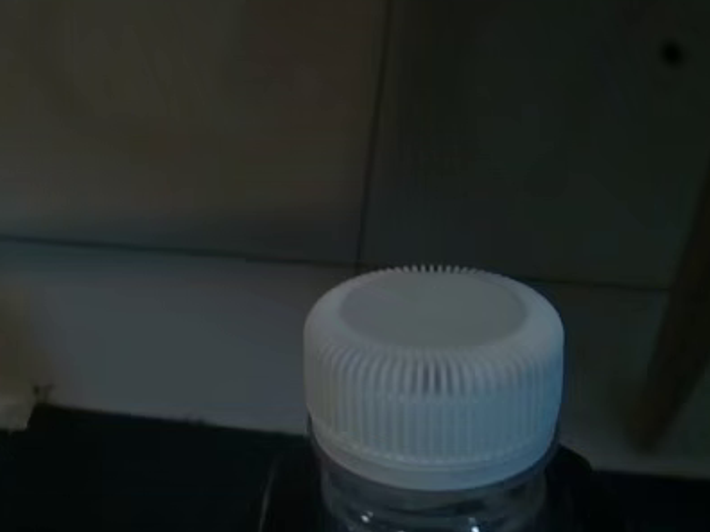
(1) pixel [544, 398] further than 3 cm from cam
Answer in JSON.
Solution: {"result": true}
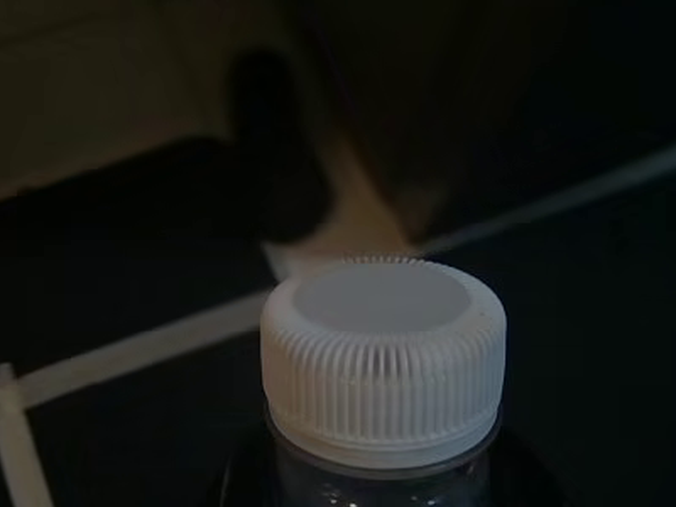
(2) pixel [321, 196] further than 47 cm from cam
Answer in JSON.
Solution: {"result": true}
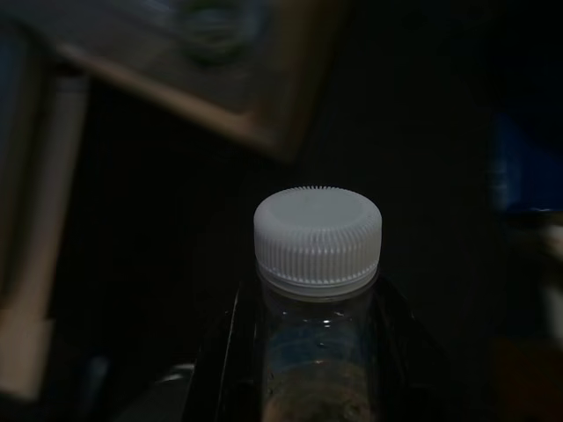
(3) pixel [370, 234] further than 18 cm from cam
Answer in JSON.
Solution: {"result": false}
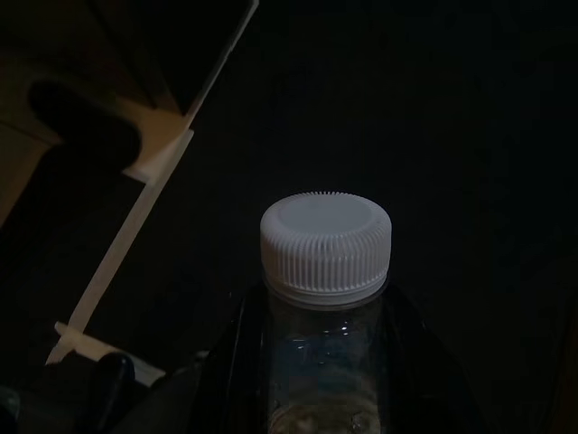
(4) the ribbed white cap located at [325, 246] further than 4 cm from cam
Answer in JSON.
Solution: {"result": true}
